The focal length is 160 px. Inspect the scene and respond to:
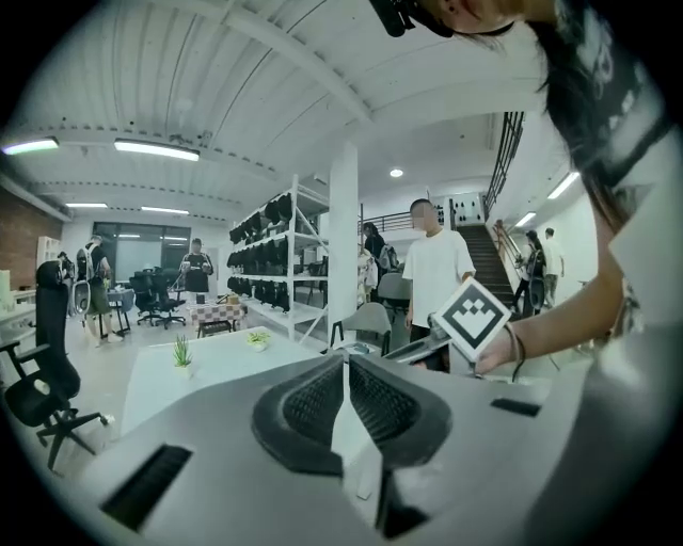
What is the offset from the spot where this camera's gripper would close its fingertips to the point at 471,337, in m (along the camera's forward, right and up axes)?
(0.029, 0.130, -0.015)

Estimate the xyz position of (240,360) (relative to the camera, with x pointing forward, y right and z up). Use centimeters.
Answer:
(48.3, -36.6, -31.5)

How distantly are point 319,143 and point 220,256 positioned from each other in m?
4.91

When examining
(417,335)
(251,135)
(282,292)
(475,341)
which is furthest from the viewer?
(251,135)

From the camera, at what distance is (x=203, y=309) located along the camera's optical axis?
1542mm

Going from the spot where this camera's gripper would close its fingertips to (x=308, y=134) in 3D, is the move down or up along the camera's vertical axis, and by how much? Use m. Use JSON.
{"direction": "up", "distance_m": 1.971}

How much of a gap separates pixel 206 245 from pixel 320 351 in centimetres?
533.6

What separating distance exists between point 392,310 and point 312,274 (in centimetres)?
102.5

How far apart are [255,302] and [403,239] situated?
245.60 inches

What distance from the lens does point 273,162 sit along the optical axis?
2.32 metres

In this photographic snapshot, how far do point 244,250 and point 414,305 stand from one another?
2198mm

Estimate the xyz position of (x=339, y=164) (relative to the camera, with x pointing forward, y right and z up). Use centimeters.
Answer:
(167.7, -2.7, 128.5)

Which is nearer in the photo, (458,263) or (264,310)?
(458,263)

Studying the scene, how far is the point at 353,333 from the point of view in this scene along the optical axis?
70.97 inches

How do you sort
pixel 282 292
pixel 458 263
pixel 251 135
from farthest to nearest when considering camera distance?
pixel 251 135
pixel 282 292
pixel 458 263

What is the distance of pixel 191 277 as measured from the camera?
221.3 centimetres

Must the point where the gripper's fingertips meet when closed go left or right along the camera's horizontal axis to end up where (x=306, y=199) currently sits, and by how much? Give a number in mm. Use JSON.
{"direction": "left", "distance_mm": 390}

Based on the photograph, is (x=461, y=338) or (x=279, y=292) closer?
(x=461, y=338)

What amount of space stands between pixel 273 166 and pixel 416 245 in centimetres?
280.0

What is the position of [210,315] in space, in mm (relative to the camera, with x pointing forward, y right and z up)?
(1609, -1596, -502)

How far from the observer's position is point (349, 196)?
170.1 centimetres

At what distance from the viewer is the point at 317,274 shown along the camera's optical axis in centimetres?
182.3

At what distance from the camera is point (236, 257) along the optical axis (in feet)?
7.32

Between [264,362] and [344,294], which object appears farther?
[344,294]

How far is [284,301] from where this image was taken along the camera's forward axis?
1.40 meters

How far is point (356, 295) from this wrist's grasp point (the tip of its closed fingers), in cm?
170.3

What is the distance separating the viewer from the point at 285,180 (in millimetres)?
2755
